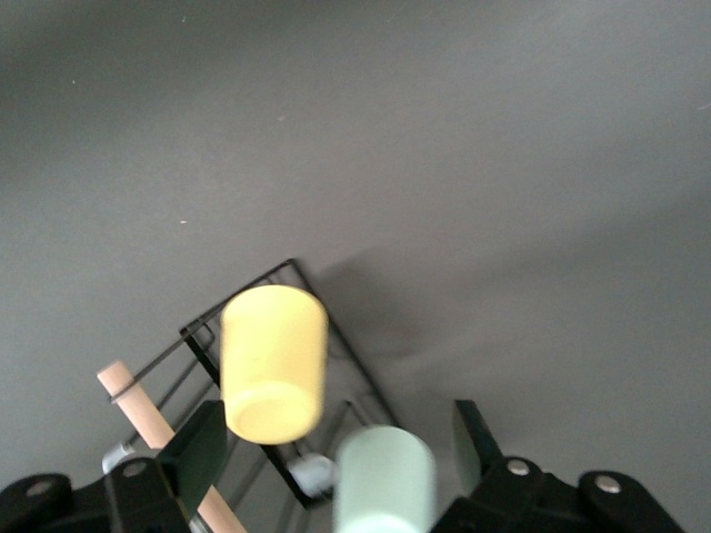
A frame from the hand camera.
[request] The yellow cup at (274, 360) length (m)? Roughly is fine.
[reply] 0.10 metres
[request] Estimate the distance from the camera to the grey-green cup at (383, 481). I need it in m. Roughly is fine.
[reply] 0.29 metres
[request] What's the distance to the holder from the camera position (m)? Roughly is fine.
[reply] 0.39 metres
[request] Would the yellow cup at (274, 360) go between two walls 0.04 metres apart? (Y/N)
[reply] N
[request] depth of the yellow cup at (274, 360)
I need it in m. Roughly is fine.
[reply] 0.25 metres
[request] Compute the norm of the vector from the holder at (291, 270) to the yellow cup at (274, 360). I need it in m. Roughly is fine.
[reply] 0.15 metres
